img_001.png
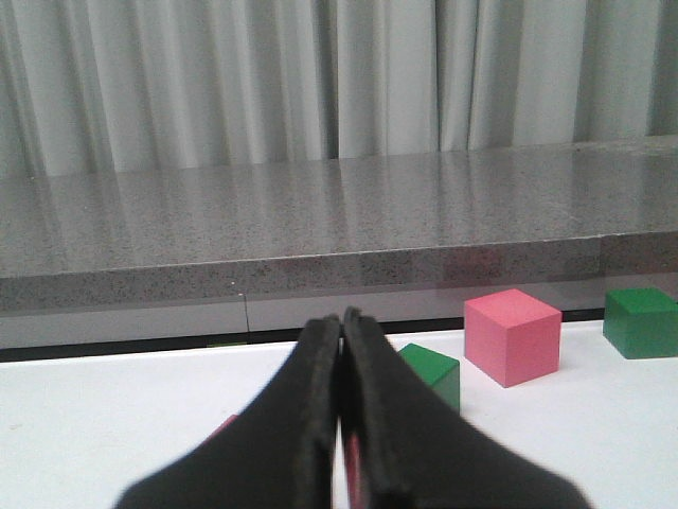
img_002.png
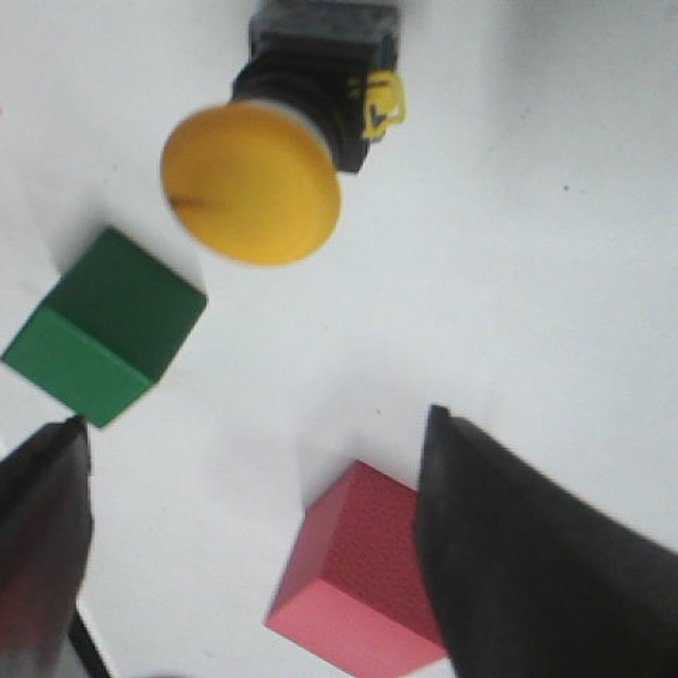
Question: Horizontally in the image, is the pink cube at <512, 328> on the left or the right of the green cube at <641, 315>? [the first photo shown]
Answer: left

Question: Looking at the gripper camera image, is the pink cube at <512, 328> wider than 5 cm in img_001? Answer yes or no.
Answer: Yes

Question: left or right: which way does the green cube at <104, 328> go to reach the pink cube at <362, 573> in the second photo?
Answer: right

